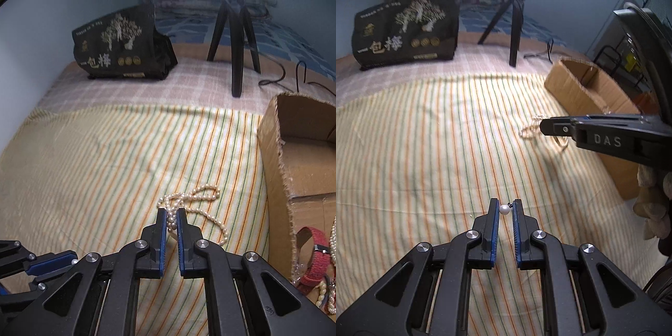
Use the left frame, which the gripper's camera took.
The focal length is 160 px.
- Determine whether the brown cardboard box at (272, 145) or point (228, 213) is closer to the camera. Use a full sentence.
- Weighing the brown cardboard box at (272, 145) against point (228, 213) for camera distance, the nearer is the brown cardboard box at (272, 145).
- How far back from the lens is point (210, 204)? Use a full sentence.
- Point (210, 204) has a depth from the camera of 14.6 cm.
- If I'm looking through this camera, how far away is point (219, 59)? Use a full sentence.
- In camera coordinates, point (219, 59) has a depth of 26.8 cm.
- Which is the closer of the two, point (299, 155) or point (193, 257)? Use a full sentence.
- Between point (299, 155) and point (193, 257), the one that comes first in depth is point (193, 257).
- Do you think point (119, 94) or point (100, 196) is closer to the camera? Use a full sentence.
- Comparing point (119, 94) with point (100, 196), the nearer to the camera is point (100, 196).
